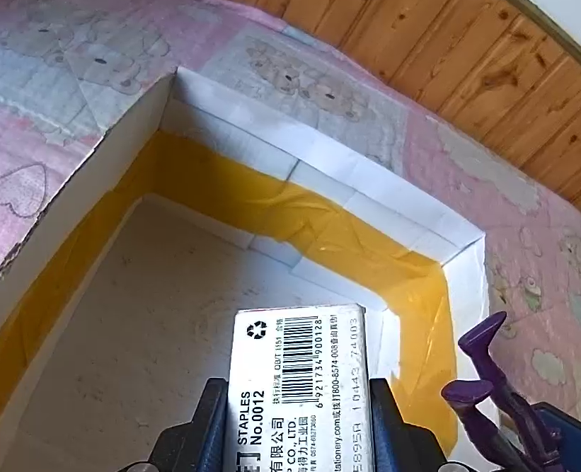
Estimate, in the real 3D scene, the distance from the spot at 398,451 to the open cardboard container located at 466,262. It's about 213 mm.
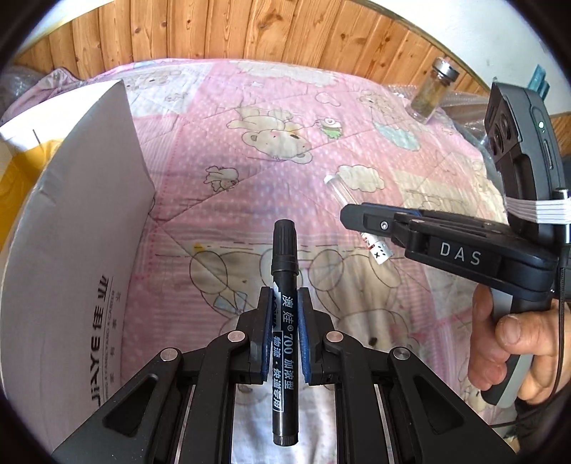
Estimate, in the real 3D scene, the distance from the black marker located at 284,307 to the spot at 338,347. It's about 41 mm.
